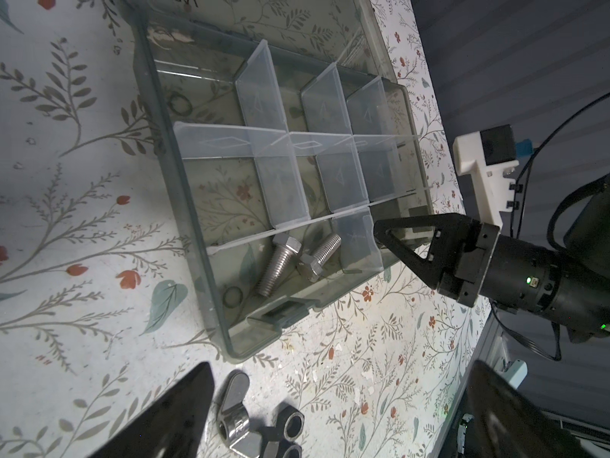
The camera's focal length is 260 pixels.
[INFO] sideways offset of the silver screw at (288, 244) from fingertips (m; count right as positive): -0.04
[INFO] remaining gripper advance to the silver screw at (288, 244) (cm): 13
